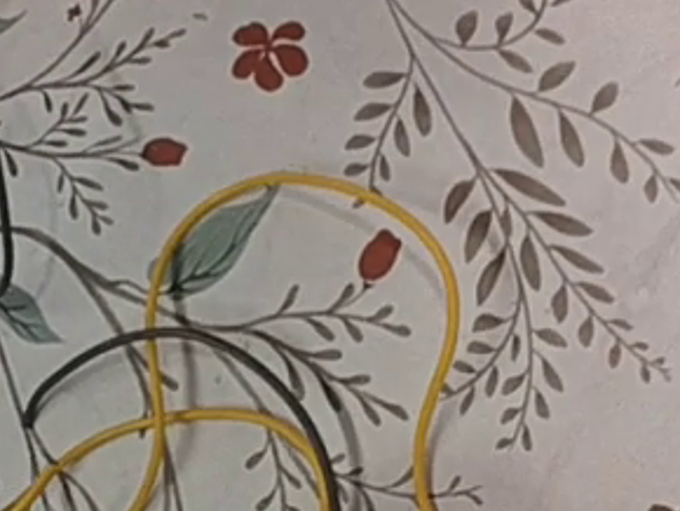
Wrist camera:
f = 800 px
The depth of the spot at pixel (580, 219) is 5.3 inches.
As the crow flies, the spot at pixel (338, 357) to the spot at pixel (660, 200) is 2.5 inches.
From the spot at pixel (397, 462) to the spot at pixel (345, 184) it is 1.9 inches.
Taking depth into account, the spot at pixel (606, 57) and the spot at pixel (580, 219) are 1.3 inches apart.
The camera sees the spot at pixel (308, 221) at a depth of 5.8 inches.
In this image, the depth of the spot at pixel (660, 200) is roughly 5.3 inches.
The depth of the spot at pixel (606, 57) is 5.6 inches.
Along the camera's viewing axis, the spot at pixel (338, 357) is 5.5 inches out.
